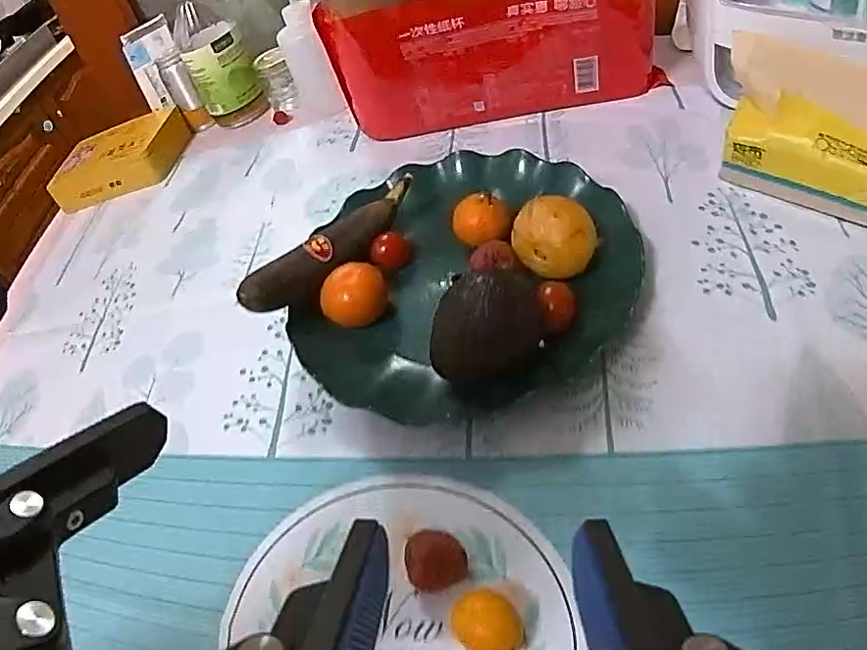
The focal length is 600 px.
What's the depth of the lychee at column 434, row 559 in this frame? (in m)
If something is missing from the image, reply none. -> 0.282 meters
Does the photo show a large yellow-orange fruit? (Y/N) -> Y
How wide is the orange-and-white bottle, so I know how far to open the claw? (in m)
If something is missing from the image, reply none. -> none
At which pixel can you see a small orange fruit, and how far away, in m? If something is missing from the image, reply none. -> column 486, row 623, 0.260 meters
